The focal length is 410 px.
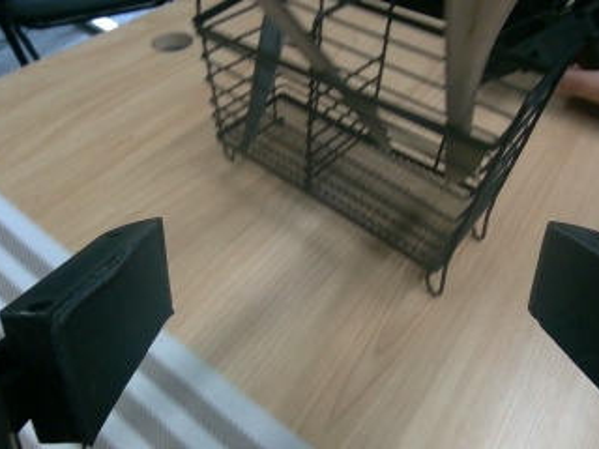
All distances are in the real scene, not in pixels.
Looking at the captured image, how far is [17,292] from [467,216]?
0.940 feet

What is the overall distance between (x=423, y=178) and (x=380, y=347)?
0.15 m

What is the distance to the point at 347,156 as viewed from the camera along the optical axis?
352 millimetres

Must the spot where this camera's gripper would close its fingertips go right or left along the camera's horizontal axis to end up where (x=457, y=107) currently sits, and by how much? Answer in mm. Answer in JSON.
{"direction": "right", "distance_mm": 53}

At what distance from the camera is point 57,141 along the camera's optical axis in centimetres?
37.1

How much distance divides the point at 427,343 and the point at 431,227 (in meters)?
0.09

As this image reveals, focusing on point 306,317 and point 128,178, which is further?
point 128,178

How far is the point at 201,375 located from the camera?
0.24 meters

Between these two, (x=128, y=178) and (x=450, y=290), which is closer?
(x=450, y=290)

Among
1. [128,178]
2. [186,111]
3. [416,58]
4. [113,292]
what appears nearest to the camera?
[113,292]

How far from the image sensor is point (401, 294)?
0.27 meters

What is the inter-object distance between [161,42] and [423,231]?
384 mm

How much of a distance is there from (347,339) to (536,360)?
0.11m

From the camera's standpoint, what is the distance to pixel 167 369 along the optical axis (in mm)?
240

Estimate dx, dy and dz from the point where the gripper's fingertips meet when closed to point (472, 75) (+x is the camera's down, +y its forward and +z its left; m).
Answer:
(-0.065, 0.042, -0.054)

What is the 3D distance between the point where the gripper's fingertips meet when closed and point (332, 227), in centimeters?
19.2

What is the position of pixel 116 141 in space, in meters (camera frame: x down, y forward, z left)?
(-0.075, 0.371, 0.164)

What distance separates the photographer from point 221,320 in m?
0.26

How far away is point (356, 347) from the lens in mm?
246

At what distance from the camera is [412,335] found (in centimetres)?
25.0

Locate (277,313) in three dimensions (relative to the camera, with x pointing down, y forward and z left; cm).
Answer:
(5.7, 26.1, 1.4)

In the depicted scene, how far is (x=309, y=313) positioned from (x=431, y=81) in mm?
291

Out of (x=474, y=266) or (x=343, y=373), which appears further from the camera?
(x=474, y=266)

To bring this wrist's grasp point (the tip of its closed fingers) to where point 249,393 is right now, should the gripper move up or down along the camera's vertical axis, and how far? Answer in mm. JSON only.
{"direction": "down", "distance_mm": 88}

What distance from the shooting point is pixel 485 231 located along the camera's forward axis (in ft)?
0.93

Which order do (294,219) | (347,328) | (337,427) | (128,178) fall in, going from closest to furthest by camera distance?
(337,427), (347,328), (294,219), (128,178)

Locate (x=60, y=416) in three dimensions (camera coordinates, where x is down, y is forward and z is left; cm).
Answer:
(2.9, 6.2, 3.6)
